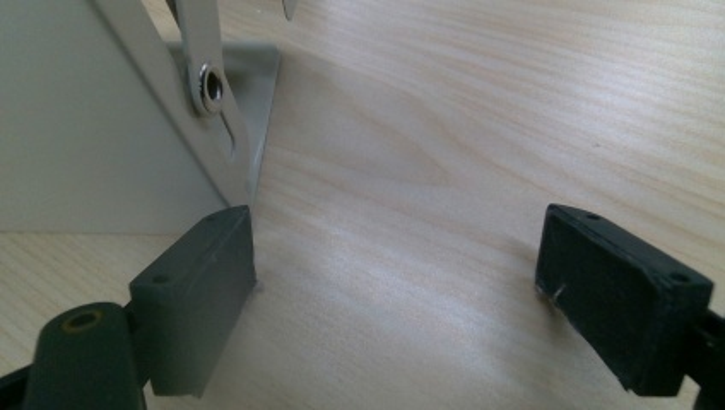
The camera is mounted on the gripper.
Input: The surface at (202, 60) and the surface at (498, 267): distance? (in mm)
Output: 88 mm.
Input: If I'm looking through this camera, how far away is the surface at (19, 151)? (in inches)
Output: 3.0 in.
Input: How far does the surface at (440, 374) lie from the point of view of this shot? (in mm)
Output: 91 mm.
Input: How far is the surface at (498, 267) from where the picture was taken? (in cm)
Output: 10.4 cm.
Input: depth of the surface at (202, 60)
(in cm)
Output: 6.3 cm.
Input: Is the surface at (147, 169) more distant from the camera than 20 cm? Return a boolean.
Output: False
